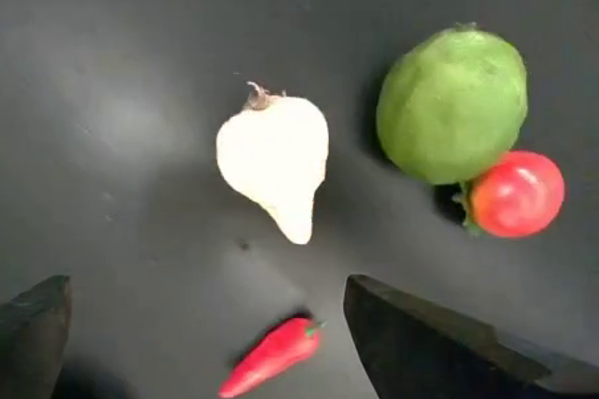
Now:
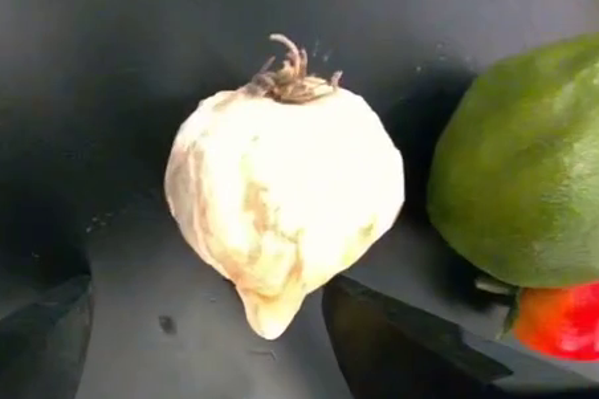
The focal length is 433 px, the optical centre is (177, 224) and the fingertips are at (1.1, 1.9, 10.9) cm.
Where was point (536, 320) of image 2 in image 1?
[475, 207]
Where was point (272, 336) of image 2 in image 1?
[301, 241]
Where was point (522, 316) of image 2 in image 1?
[469, 207]
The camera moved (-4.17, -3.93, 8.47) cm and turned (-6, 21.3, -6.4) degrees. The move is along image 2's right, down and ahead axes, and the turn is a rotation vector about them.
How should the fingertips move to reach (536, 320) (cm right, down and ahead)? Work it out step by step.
Same point in image 1: (475, 207)
Lens distortion: small
Corrected for the turn = (475, 207) rotated by (6, -21.3, 6.4) degrees = (282, 187)
Disparity in x = 282 - 536 = -254 px
Pixels from centre = 282 - 177 = 105 px
Depth = (focal length · move right - pixels from centre · move ahead) / disparity = (433 · (-4.17) - 105 · 8.47) / (-254) = (-1805.61 - 889.35) / (-254) = -2694.96 / (-254) = 10.6 cm
Right of the camera = (x - centre x) · depth / focal length = (536 - 177) · 10.6 / 433 = 8.8 cm
Down from the camera = (y - centre y) · depth / focal length = (320 - 224) · 10.6 / 433 = 2.4 cm
From the fingertips = (right, down, depth) - fingertips = (8.8, 2.4, 10.6) - (1.1, 1.9, 10.9) = (7.7, 0.5, -0.3) cm
Between the fingers? no
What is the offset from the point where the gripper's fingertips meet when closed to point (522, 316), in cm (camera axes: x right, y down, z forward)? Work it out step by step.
Same point in image 1: (469, 207)
Lens distortion: small
Corrected for the turn = (469, 207) rotated by (6, -21.3, 6.4) degrees = (278, 187)
Disparity in x = 278 - 522 = -244 px
Pixels from centre = 278 - 177 = 101 px
Depth = (focal length · move right - pixels from centre · move ahead) / disparity = (433 · (-4.17) - 101 · 8.47) / (-244) = (-1805.61 - 855.47) / (-244) = -2661.08 / (-244) = 10.9 cm
Right of the camera = (x - centre x) · depth / focal length = (522 - 177) · 10.9 / 433 = 8.7 cm
Down from the camera = (y - centre y) · depth / focal length = (316 - 224) · 10.9 / 433 = 2.3 cm
From the fingertips = (right, down, depth) - fingertips = (8.7, 2.3, 10.9) - (1.1, 1.9, 10.9) = (7.6, 0.4, 0.0) cm
Between the fingers? no
